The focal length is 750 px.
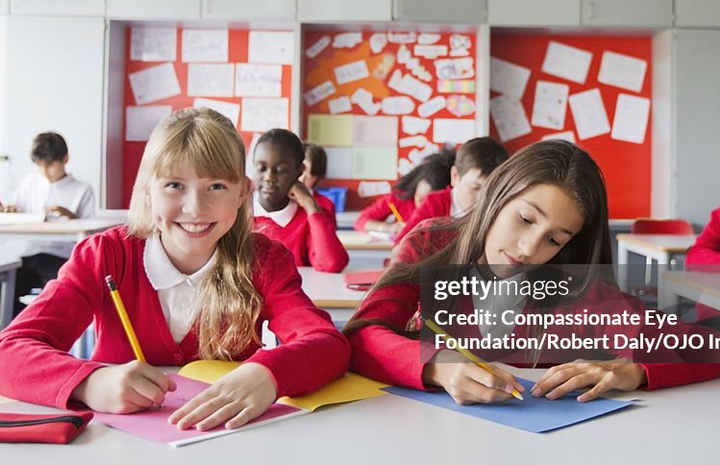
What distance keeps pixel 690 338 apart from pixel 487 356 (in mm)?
337

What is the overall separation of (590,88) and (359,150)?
1697 mm

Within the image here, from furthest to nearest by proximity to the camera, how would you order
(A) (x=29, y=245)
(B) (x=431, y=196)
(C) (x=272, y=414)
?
(A) (x=29, y=245) → (B) (x=431, y=196) → (C) (x=272, y=414)

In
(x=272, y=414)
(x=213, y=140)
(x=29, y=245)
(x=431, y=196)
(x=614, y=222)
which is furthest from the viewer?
(x=614, y=222)

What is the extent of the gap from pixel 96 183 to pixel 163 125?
3.95 meters

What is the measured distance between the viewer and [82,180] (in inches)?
193

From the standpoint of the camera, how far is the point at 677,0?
4.98 m

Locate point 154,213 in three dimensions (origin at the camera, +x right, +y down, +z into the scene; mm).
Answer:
(-336, -31, 1203)

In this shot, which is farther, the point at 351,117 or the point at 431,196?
the point at 351,117

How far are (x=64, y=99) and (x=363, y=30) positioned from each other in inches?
81.4

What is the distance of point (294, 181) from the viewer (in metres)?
2.68

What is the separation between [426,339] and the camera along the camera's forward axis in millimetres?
1135

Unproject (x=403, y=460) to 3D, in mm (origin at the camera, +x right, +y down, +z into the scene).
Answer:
(43, 227, 756)

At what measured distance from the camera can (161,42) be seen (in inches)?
201

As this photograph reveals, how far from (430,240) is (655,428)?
23.3 inches

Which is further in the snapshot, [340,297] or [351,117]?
[351,117]

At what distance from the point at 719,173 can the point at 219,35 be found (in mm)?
3497

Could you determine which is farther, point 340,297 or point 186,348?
point 340,297

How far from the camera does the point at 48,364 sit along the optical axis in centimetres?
91

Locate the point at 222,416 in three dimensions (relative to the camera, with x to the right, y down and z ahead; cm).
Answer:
(-15, 21, 83)

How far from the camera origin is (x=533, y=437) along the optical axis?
2.74 ft

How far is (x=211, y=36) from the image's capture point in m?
5.11

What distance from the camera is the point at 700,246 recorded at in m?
2.90
